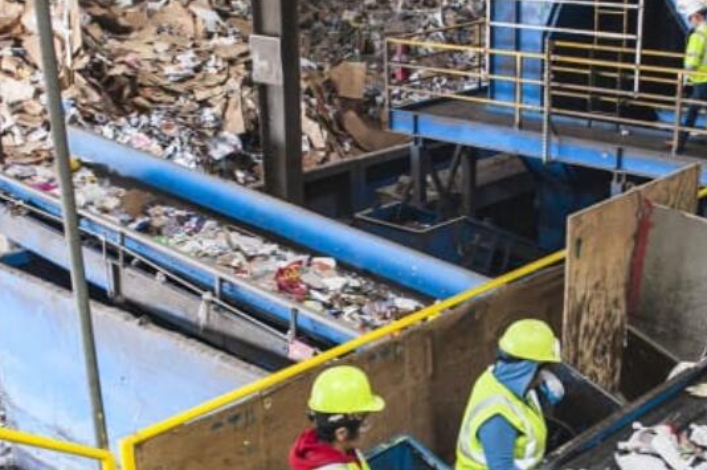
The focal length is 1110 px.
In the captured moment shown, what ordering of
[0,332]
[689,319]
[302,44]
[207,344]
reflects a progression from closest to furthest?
1. [689,319]
2. [207,344]
3. [0,332]
4. [302,44]

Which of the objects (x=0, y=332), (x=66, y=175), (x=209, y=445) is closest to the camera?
(x=66, y=175)

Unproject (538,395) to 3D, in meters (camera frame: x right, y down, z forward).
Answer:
(0.92, 0.80, 5.50)

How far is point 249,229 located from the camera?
965cm

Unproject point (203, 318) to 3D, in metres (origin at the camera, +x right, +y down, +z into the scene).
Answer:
(-1.11, 0.62, 8.20)

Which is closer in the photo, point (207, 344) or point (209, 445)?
point (209, 445)

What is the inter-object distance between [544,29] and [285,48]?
3.08 meters

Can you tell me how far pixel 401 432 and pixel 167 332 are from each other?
233 centimetres

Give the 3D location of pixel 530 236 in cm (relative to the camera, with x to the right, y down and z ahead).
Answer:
(231, 2, 1453)

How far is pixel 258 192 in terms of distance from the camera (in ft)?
32.1

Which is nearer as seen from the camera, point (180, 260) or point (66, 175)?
point (66, 175)

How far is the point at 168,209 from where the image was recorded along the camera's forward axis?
32.5ft

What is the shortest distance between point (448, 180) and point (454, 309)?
729 centimetres

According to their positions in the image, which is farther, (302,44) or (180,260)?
(302,44)

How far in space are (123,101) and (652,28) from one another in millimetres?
7241

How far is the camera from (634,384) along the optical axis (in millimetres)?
7168

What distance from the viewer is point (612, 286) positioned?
6.80 meters

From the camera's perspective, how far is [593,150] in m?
11.0

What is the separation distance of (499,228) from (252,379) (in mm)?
6463

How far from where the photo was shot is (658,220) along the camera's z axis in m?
6.94

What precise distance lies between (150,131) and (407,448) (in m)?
9.61

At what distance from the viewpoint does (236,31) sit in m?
18.2

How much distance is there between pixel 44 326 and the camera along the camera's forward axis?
368 inches
